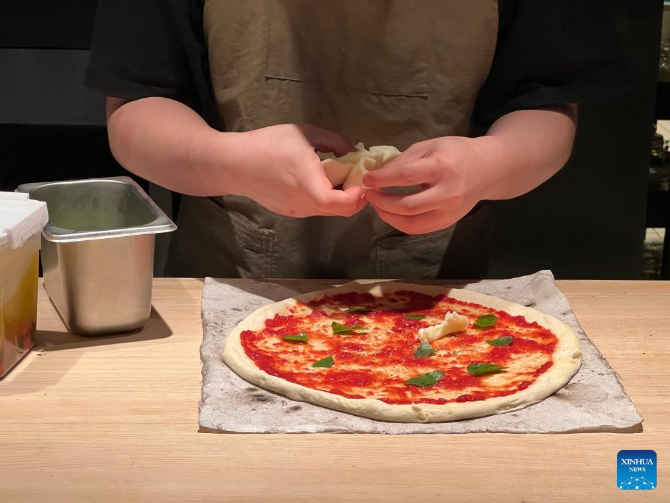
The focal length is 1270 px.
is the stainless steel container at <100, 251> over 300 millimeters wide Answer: No.
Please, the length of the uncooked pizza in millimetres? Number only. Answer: 338
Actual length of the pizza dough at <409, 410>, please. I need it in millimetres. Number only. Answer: 321
